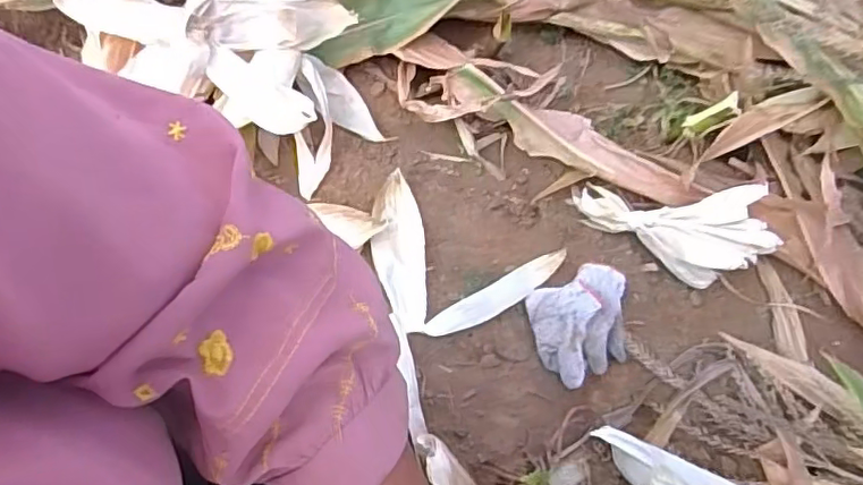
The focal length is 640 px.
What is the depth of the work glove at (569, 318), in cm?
85.8
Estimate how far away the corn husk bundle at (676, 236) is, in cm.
90.0
